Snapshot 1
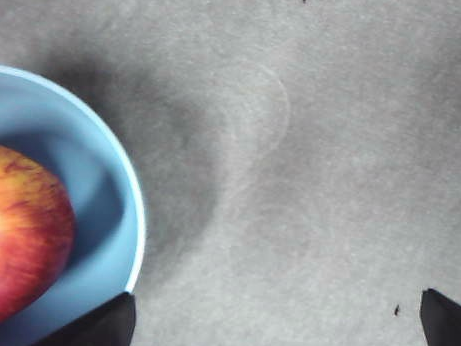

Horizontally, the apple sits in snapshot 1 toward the left.
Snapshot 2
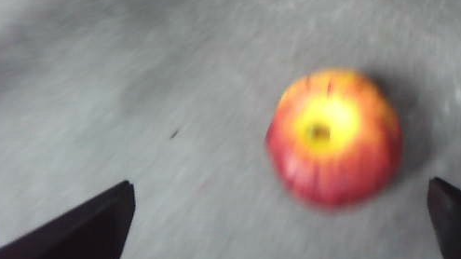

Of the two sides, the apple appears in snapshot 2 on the right.
